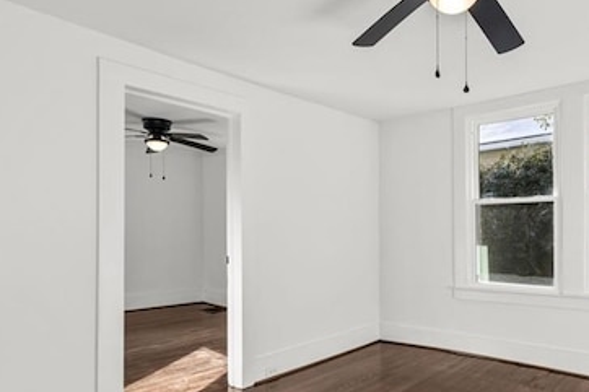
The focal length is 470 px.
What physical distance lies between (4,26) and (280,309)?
2695mm

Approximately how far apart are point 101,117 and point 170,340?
10.4 feet

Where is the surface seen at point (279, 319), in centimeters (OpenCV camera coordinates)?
(-12, 110, 416)

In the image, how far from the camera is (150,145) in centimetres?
630

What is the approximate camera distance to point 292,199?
4.38 metres

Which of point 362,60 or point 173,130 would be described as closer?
point 362,60

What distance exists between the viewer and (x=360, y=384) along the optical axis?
144 inches

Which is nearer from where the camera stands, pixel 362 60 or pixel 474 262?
pixel 362 60

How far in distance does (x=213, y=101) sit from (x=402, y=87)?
1573 millimetres

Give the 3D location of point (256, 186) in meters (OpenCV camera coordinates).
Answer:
(-0.29, -0.07, 4.09)

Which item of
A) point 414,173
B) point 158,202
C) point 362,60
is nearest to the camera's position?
point 362,60

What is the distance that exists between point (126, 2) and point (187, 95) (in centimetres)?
91

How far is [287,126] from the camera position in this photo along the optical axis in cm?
440

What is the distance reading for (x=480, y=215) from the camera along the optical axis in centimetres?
450

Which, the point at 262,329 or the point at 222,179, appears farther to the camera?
the point at 222,179

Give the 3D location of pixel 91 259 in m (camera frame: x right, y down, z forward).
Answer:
(-1.21, 0.41, 3.13)

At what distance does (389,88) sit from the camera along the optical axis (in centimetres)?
412

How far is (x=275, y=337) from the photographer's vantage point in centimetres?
411

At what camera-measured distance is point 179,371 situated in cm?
432

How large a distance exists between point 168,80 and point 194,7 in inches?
33.2

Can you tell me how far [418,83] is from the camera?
3.95 m

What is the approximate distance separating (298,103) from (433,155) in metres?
1.50

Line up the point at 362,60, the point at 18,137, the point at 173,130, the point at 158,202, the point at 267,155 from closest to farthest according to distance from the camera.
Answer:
1. the point at 18,137
2. the point at 362,60
3. the point at 267,155
4. the point at 173,130
5. the point at 158,202
